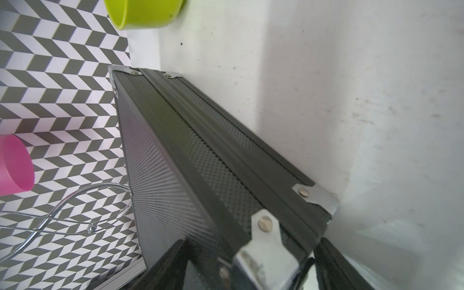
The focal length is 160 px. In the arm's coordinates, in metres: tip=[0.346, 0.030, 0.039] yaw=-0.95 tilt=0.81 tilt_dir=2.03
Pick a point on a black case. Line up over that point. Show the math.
Black case: at (205, 173)
Where the gripper would land: (277, 212)
Gap right in the picture ≈ -0.014 m
Gap up in the picture ≈ 0.041 m
Picture right, in the arm's axes = (cos(yaw), sin(yaw)) = (cos(-0.95), sin(-0.95)) = (0.582, -0.813)
Picture up, in the arm's axes = (-sin(yaw), cos(yaw)) = (0.813, 0.582)
Move = gap right × picture right + gap up × picture up = -0.014 × (0.582, -0.813) + 0.041 × (0.813, 0.582) = (0.025, 0.035) m
Goal = tip + move = (0.346, 0.030) + (0.025, 0.035) = (0.371, 0.065) m
Distance to move = √(0.025² + 0.035²) = 0.043 m
Lined up to begin with (within 0.02 m)? 0.043 ≥ 0.02, so no
